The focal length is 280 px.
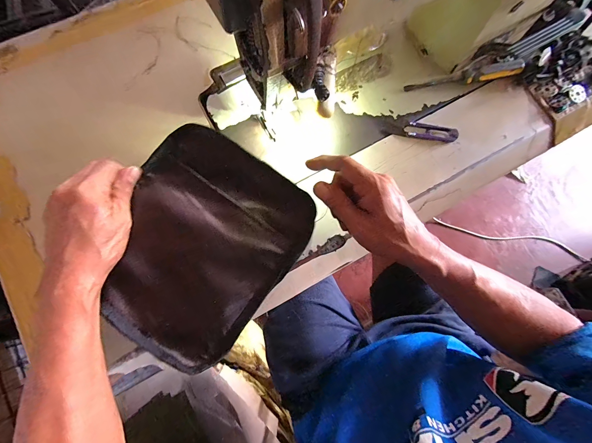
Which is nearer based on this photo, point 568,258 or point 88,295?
point 88,295

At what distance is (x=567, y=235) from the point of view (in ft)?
4.211

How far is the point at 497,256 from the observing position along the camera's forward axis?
3.741 feet

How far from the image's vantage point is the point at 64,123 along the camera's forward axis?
15.49 inches

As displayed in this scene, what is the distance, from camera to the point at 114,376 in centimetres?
32.6

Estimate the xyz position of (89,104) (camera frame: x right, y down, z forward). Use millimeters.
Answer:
(-294, -167, 401)

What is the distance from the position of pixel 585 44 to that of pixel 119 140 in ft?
2.247

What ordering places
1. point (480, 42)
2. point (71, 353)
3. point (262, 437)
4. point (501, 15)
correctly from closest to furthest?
1. point (71, 353)
2. point (501, 15)
3. point (480, 42)
4. point (262, 437)

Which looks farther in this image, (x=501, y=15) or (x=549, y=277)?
(x=549, y=277)

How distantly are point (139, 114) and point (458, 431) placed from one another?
529 mm

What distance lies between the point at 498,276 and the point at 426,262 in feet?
0.336

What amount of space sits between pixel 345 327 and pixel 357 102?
1.180 ft

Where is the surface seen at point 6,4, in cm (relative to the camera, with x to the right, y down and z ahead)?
(-133.1, -100.2, 130.0)

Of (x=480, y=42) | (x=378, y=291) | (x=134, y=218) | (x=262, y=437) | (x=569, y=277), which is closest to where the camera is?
(x=134, y=218)

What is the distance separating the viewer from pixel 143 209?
29.5cm

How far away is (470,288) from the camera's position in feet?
0.926

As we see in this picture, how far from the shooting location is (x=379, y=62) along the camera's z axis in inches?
16.46

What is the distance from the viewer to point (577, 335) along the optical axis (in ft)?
0.917

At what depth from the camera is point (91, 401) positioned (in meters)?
0.242

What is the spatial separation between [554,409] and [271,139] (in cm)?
39.6

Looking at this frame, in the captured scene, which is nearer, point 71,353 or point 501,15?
point 71,353

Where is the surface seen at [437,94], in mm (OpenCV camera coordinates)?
(208, -187, 407)

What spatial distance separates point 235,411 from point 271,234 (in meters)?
0.619
